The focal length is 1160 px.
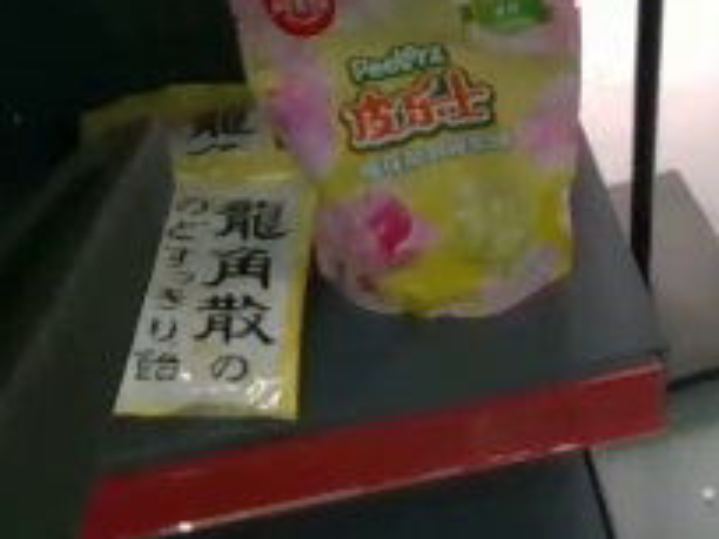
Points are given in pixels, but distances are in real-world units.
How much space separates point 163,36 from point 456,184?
0.283 m

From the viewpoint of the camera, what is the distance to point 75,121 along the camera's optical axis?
84.2cm

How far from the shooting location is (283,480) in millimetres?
651

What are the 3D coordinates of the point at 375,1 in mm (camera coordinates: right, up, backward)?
(10, 132, -570)

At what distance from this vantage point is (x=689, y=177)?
1.385 m

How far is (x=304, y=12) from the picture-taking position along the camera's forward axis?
0.579 metres

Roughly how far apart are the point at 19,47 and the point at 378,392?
0.352 meters

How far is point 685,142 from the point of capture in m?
1.428

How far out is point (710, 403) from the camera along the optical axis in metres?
1.192

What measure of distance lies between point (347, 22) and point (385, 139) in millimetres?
65

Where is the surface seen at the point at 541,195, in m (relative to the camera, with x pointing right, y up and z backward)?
(0.101, 0.040, -0.626)

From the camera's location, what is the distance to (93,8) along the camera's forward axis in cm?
78.6

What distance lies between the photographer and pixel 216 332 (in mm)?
661

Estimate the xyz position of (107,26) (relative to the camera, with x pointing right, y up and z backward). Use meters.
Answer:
(-0.163, 0.162, -0.797)

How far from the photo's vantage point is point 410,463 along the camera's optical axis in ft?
2.143

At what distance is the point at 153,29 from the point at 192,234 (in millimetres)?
174

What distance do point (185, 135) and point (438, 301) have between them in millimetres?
217

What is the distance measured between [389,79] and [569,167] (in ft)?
0.362
